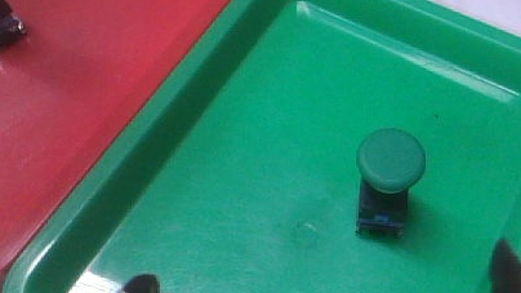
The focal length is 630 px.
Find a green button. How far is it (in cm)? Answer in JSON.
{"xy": [391, 156], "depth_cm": 34.2}
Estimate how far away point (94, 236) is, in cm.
38.5
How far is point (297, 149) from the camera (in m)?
0.429
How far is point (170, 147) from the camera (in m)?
0.422
